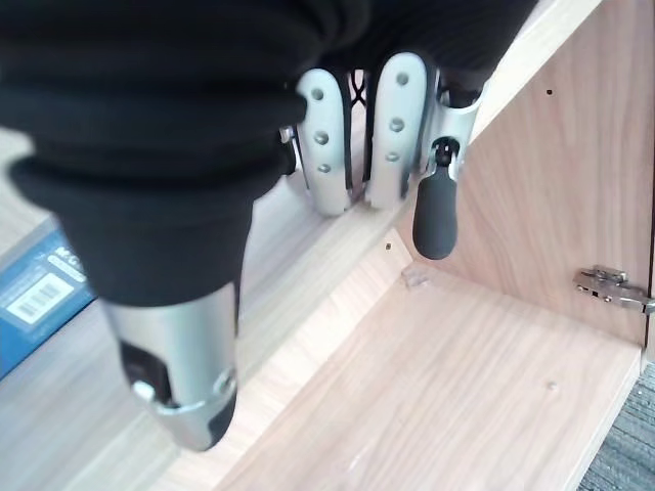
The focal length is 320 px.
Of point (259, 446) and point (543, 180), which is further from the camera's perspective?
point (259, 446)

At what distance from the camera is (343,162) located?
10.0 centimetres

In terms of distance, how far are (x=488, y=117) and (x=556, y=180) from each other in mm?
184

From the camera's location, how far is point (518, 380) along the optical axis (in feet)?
1.152

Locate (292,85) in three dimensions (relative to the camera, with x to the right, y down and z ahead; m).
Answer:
(-0.004, -0.039, 0.071)

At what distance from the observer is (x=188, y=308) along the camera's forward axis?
0.208ft

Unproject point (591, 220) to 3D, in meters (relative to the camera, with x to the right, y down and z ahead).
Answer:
(0.229, -0.034, 0.266)

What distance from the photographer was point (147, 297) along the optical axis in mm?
60

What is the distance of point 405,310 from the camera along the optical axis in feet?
1.556

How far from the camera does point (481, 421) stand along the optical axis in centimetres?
33.6

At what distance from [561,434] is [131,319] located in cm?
38.9

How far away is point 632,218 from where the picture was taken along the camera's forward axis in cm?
23.8

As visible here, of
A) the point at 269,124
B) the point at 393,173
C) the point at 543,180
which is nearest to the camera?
the point at 269,124

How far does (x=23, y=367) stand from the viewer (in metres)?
0.147

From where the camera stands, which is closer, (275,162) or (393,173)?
(275,162)

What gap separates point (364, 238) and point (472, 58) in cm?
5.8

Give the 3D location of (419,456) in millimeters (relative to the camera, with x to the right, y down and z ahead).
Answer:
(110, 202, 336)

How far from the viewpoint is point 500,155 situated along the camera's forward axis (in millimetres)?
281

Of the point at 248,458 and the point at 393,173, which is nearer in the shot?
the point at 393,173

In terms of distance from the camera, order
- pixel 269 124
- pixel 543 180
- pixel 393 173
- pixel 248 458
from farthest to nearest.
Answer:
pixel 248 458, pixel 543 180, pixel 393 173, pixel 269 124

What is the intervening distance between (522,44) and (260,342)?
15.5 cm

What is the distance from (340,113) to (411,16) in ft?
0.089

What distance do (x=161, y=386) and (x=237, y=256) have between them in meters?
0.033
